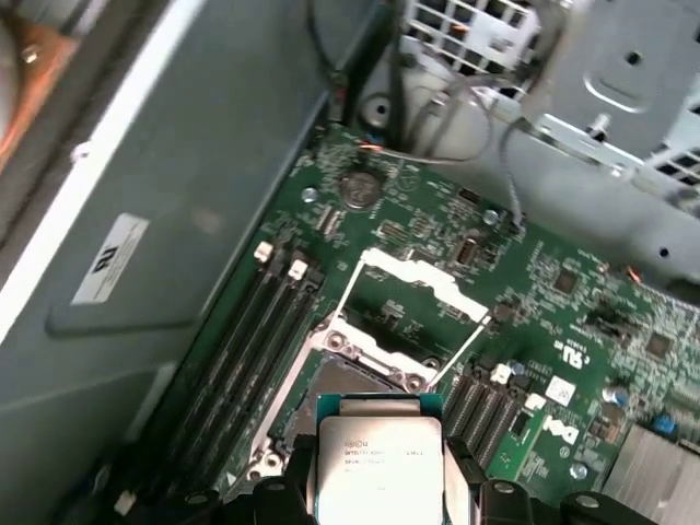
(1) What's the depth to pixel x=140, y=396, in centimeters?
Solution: 21.8 centimeters.
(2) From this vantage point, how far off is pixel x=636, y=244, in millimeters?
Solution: 250 millimeters.
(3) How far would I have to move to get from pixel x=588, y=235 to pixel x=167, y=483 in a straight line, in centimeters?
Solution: 27.2 centimeters.
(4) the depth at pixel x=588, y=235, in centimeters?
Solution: 25.1 centimeters.
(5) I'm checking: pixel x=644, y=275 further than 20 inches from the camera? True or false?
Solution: False.
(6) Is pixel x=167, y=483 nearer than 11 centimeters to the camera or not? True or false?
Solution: False.
